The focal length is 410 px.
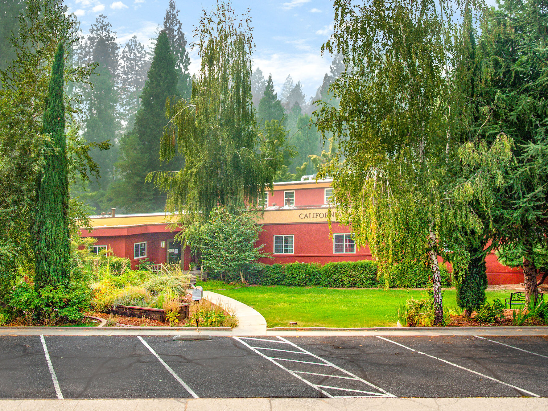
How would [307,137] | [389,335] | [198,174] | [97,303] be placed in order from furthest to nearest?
1. [307,137]
2. [198,174]
3. [97,303]
4. [389,335]

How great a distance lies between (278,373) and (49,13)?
45.4ft

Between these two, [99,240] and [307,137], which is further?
[307,137]

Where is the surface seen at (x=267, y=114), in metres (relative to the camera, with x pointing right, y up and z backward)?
(-0.93, 12.77, -57.59)

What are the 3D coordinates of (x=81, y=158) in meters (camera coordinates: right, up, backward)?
(-6.98, 1.69, -14.66)

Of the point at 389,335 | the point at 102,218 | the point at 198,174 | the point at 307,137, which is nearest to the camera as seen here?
the point at 389,335

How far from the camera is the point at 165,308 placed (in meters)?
13.4

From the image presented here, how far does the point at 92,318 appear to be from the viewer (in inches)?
532

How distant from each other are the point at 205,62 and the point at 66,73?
33.8 ft

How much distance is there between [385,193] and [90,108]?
57.7 m

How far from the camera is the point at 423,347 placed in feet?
34.9

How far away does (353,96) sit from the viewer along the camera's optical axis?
12199 mm

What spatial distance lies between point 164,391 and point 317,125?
8.18 m

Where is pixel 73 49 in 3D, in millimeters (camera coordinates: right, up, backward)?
(-35256, 27434, -71072)

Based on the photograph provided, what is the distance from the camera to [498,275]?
22.7 m

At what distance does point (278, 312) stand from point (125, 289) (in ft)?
18.7

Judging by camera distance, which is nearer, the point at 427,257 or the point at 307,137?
the point at 427,257

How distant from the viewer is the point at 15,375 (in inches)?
334

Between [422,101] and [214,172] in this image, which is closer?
[422,101]

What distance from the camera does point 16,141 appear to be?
1287 cm

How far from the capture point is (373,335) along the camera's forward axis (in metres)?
11.8

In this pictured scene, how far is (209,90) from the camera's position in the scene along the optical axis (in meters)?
23.2

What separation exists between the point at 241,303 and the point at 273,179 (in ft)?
33.8
